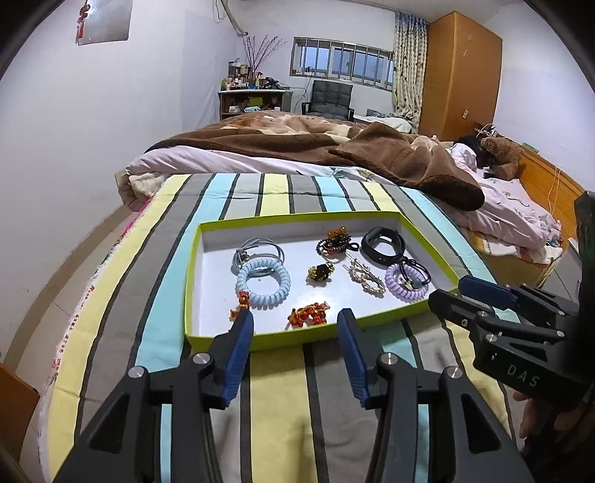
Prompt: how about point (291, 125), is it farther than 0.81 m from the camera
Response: yes

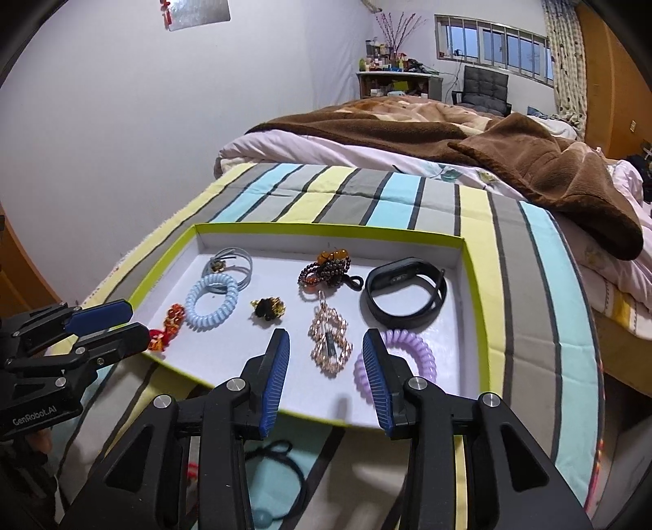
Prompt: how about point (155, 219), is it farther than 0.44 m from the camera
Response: yes

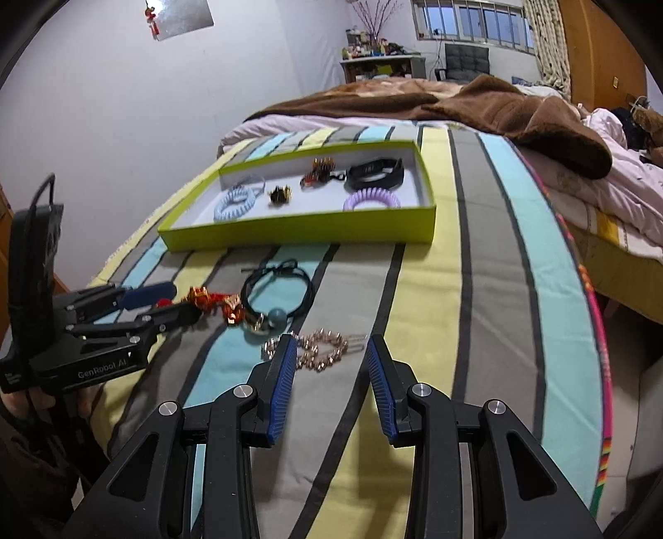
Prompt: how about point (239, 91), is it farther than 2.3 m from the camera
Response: no

